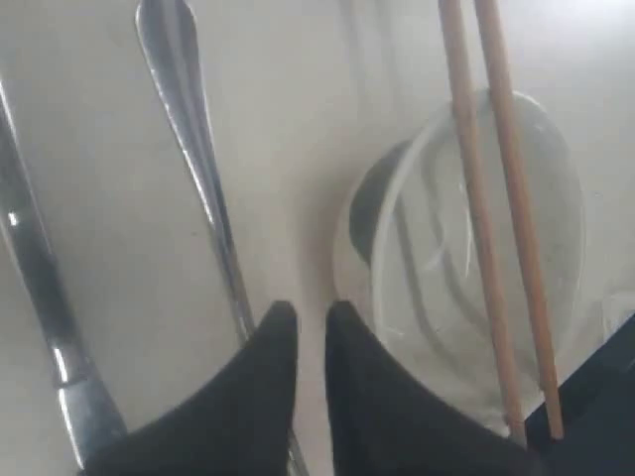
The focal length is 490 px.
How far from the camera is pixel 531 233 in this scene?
21.9cm

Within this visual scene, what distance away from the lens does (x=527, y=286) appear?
212 mm

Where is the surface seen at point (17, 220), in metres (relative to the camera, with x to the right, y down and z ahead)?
(-0.082, 0.001, 0.136)

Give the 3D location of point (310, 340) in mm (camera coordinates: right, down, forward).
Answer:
(-2, 50, 197)

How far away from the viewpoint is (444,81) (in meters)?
0.234

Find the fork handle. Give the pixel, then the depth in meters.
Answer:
[194, 130], 0.163 meters

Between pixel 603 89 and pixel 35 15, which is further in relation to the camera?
pixel 603 89

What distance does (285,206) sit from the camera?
186 millimetres

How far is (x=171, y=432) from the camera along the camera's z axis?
62mm

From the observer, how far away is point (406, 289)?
219 millimetres

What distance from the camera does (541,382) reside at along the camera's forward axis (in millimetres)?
206

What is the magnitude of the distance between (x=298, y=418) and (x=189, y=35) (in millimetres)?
150

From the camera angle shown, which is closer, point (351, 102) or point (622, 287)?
point (351, 102)

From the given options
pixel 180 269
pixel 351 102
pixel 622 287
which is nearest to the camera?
pixel 180 269

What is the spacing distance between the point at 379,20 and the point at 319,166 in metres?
0.069

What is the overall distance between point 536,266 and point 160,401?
0.160 m

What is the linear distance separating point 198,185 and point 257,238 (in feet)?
0.097

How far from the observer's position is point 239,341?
179 mm
